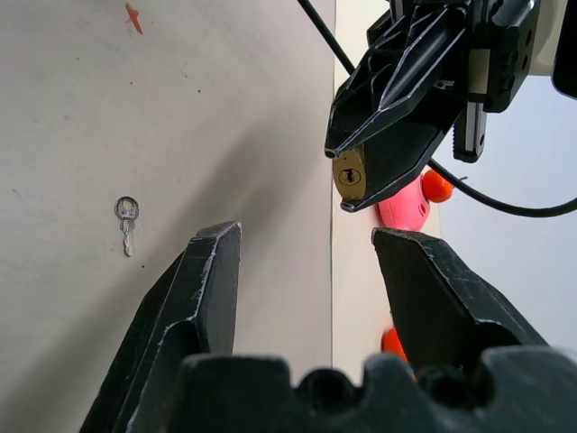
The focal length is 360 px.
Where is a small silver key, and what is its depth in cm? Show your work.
Location: (127, 226)
Edges: (126, 197), (126, 255)
Size in the image = 255 - 197 = 58 px
Physical size ≈ 2.4 cm
Depth = focal length · physical size / size in the image = 360 · 2.4 / 58 = 14.9 cm
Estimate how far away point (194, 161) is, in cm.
19.1
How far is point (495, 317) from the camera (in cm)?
6.1
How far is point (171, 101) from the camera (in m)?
0.183
